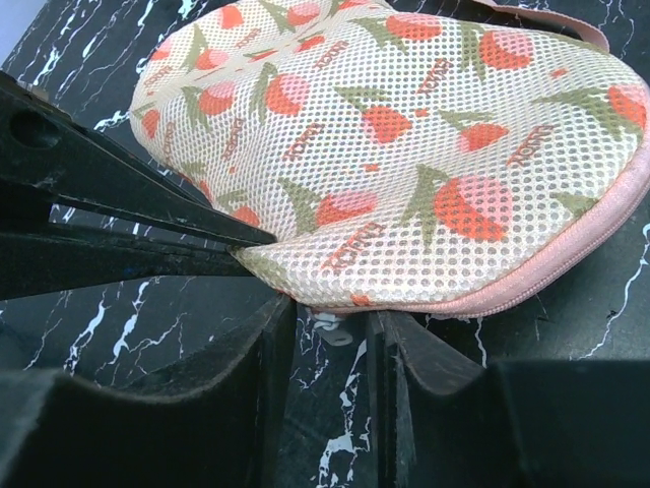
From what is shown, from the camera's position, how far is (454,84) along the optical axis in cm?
18.4

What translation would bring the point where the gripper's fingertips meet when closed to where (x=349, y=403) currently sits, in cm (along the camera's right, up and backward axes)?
(1.1, -6.1, -7.0)

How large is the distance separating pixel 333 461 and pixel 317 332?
0.210ft

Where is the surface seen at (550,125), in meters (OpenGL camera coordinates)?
(0.074, 0.039, -0.139)

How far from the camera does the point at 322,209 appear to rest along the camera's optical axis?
16.0 cm

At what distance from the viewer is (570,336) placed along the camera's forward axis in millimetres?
186

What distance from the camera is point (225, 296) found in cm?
27.7

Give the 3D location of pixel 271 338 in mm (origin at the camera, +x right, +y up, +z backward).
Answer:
(-13, -24, -113)

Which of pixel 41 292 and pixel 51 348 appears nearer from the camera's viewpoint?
pixel 41 292

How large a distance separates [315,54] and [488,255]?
0.143 m

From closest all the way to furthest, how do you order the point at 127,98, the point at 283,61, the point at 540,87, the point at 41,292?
the point at 41,292
the point at 540,87
the point at 283,61
the point at 127,98

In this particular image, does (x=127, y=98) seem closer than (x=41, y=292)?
No

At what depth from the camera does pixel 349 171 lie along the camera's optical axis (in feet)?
0.553

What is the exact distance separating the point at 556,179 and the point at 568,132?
0.069 ft

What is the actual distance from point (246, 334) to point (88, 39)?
49.6 centimetres

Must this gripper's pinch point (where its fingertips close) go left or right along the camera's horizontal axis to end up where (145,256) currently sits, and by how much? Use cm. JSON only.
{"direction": "left", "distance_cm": 5.2}

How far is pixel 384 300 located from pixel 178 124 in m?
0.136

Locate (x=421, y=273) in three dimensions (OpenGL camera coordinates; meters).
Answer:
(0.027, -0.008, -0.119)

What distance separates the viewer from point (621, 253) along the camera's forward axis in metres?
0.188

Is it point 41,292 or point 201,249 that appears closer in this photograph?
point 41,292

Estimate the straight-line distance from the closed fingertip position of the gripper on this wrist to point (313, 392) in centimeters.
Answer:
10.0

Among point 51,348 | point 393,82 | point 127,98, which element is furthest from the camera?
point 127,98

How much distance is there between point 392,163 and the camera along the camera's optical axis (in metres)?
0.165

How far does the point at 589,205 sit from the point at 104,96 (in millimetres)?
430

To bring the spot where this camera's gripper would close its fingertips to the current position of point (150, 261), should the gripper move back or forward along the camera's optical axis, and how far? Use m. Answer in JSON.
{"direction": "back", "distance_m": 0.022}

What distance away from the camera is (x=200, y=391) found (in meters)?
0.063

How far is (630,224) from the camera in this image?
7.50 inches
